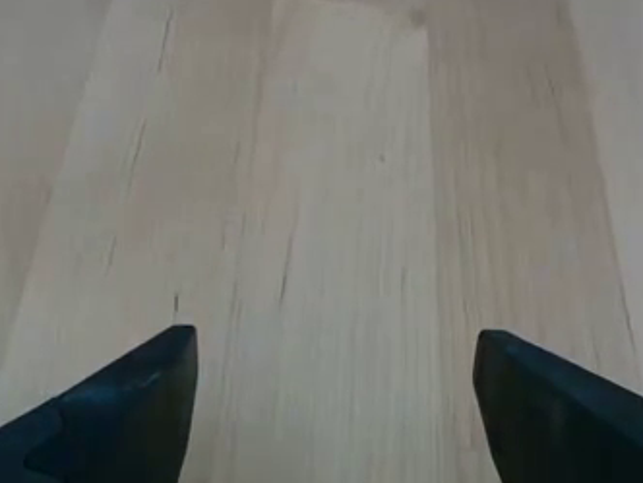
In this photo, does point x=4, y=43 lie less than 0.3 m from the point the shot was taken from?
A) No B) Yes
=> B
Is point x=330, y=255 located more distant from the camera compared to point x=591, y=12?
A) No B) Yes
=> A
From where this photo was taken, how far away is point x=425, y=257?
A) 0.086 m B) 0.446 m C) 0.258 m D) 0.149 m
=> D
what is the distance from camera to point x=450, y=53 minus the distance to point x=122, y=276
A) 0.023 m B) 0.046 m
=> B
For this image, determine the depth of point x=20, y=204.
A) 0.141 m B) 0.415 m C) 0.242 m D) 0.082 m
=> A
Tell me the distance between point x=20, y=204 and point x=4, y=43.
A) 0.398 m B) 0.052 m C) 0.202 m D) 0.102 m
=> B
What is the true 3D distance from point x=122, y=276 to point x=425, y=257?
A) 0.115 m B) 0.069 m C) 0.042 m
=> B
